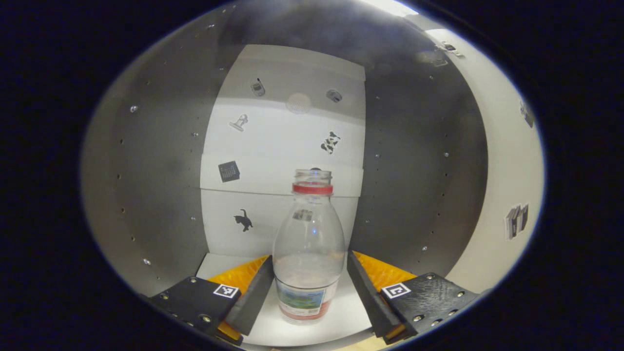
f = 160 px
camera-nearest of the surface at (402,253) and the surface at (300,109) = surface at (402,253)
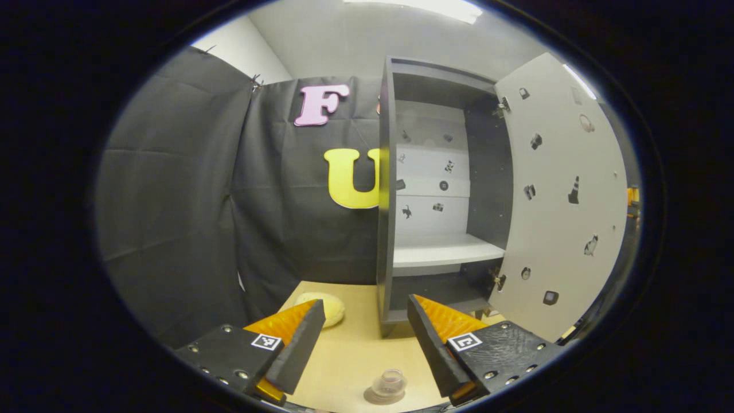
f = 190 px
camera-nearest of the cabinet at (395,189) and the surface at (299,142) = cabinet at (395,189)
